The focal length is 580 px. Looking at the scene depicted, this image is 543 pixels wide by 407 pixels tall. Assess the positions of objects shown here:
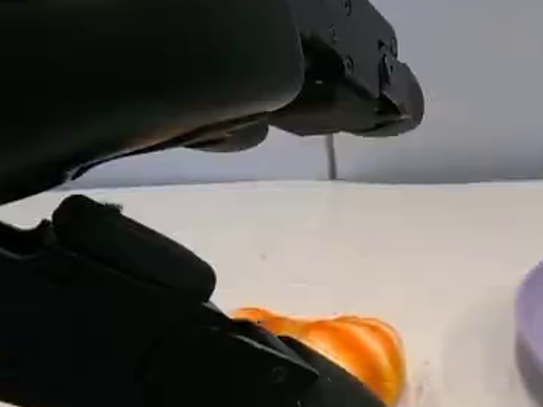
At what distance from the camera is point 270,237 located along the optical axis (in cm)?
46.8

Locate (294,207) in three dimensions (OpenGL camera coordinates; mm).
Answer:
(22, -4, -528)

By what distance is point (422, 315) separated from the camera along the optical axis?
0.331 meters

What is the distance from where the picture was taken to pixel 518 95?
0.503 m

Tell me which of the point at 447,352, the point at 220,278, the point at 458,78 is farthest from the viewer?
the point at 458,78

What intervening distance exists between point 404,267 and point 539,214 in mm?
133

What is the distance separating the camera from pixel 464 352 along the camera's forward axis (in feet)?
0.958

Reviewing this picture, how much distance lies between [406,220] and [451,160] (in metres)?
0.112

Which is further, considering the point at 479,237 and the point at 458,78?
the point at 458,78

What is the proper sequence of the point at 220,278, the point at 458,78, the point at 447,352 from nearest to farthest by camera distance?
the point at 447,352 < the point at 220,278 < the point at 458,78

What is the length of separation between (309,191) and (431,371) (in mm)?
302

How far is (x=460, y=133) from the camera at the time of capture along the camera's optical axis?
528 mm

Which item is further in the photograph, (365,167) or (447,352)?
(365,167)

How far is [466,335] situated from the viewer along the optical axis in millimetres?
306

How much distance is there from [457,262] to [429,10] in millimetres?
230

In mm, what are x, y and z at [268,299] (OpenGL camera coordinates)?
(-2, -63, -372)

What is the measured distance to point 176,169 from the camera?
0.624 m

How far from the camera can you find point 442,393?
0.265m

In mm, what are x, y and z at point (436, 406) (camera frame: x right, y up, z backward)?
(77, -95, -258)

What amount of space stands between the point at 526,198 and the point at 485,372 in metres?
0.243

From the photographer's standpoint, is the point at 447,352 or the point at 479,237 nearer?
the point at 447,352

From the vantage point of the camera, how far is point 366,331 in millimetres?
251

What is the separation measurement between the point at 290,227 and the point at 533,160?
0.784 feet
